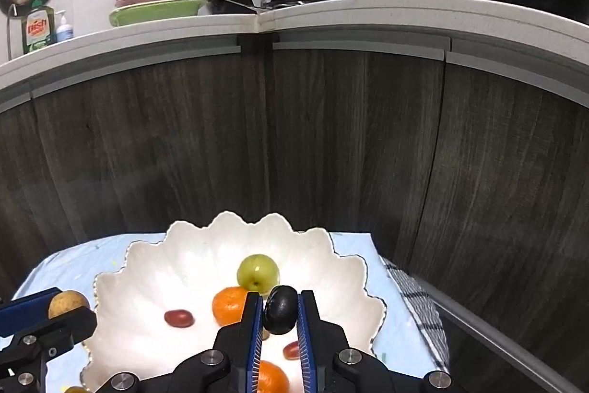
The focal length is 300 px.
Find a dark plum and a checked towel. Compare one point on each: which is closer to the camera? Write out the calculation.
Dark plum: at (280, 308), depth ≈ 10.9 cm
Checked towel: at (418, 310), depth ≈ 30.6 cm
Comparison: 10.9 < 30.6
Closer: dark plum
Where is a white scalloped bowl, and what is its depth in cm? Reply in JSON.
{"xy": [140, 276], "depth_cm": 30.9}
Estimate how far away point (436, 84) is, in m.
0.280
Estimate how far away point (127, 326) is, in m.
0.269
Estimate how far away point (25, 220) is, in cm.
38.5
